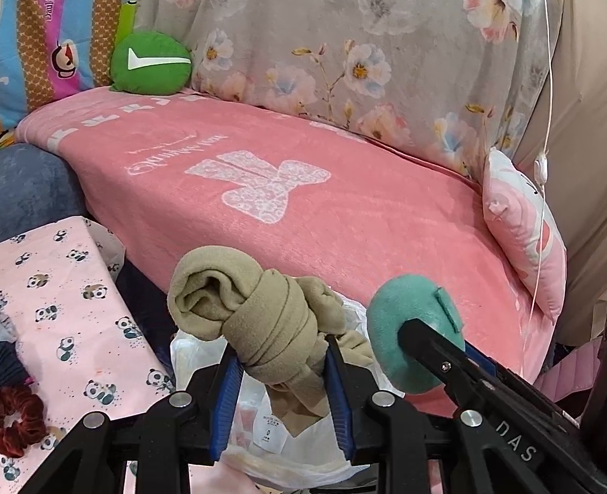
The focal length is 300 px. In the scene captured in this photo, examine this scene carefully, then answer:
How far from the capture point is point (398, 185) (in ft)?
2.29

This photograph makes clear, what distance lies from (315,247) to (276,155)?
0.33 m

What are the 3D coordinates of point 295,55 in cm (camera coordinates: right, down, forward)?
(-1.5, -65.2, 86.2)

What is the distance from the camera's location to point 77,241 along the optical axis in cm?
37.3

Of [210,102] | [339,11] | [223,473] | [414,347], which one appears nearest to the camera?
[414,347]

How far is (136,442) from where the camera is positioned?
2.16 inches

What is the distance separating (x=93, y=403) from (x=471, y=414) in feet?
1.02

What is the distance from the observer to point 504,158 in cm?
70.3

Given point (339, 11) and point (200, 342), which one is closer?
point (200, 342)

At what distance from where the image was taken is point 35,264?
306 millimetres

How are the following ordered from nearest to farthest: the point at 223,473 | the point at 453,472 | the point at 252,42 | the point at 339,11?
the point at 453,472
the point at 223,473
the point at 339,11
the point at 252,42

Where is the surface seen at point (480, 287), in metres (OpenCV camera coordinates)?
(0.322, 0.067, 0.469)

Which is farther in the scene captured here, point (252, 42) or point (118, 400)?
point (252, 42)

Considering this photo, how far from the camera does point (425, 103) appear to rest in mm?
793

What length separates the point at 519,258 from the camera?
0.56m

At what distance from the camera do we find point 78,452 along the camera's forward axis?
4.3 centimetres

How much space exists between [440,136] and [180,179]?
2.537 ft

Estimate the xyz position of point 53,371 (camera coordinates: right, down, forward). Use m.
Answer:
(-0.267, 0.131, 0.213)

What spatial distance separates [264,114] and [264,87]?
0.15 meters

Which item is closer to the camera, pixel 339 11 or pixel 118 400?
pixel 118 400

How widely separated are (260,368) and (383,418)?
49 millimetres

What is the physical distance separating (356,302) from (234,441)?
23.9 cm

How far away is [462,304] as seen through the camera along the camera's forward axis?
0.42m
